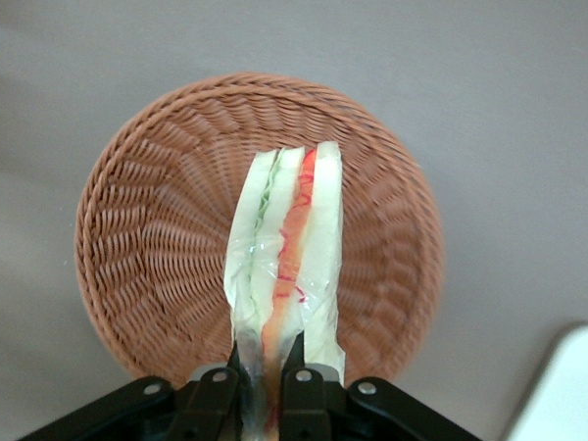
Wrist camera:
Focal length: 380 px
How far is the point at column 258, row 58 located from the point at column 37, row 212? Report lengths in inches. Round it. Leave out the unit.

10

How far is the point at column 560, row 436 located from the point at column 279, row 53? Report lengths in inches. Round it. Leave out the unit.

18

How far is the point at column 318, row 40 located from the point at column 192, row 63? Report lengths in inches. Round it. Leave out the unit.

4

